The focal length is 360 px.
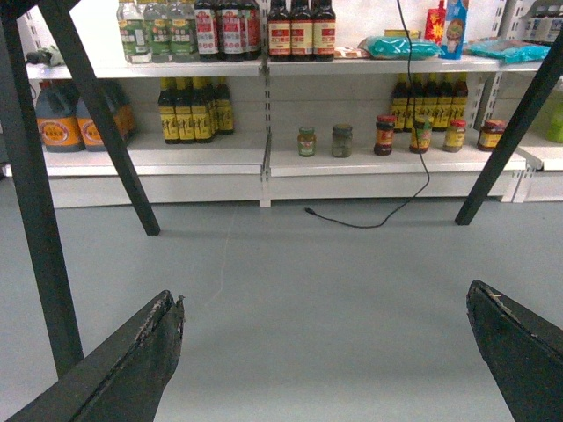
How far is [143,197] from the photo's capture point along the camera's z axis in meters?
1.049

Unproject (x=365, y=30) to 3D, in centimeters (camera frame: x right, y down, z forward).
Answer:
(30.6, -72.4, 136.9)

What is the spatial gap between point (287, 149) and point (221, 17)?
0.493 metres

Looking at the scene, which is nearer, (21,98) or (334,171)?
(21,98)

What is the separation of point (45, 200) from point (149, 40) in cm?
76.6

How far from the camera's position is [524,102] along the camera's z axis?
2.856 feet

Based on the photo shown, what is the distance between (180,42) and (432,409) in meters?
1.206

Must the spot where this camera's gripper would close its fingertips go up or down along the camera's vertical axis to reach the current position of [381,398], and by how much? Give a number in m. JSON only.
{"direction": "down", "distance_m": 0.330}

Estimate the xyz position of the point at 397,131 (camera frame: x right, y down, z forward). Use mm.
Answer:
(465, -361, 1492)

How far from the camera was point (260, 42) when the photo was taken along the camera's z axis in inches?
49.49

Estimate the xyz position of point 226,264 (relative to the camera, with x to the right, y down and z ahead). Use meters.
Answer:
(-0.174, 0.137, 1.031)

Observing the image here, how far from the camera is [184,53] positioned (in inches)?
45.35

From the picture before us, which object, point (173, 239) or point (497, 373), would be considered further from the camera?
point (173, 239)

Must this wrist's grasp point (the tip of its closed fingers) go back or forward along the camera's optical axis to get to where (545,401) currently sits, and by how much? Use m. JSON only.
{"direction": "back", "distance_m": 0.025}

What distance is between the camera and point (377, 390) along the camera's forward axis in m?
0.694

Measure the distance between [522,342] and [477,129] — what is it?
1712 millimetres

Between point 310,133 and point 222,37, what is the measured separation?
42.9 cm

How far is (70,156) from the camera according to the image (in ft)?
4.255

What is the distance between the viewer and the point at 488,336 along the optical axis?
0.091m

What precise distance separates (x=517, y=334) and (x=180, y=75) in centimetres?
117.3

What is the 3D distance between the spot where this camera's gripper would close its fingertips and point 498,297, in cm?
4.7

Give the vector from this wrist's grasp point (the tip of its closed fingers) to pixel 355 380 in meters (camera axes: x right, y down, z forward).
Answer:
(0.132, 0.310, 0.615)

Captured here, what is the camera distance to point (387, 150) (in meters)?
1.268

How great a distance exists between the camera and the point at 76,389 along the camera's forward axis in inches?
2.55

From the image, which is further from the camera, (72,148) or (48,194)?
(72,148)

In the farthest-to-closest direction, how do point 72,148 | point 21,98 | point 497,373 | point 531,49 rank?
point 72,148 → point 531,49 → point 21,98 → point 497,373

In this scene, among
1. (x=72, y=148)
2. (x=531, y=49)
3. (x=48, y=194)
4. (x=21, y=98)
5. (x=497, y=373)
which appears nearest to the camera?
(x=497, y=373)
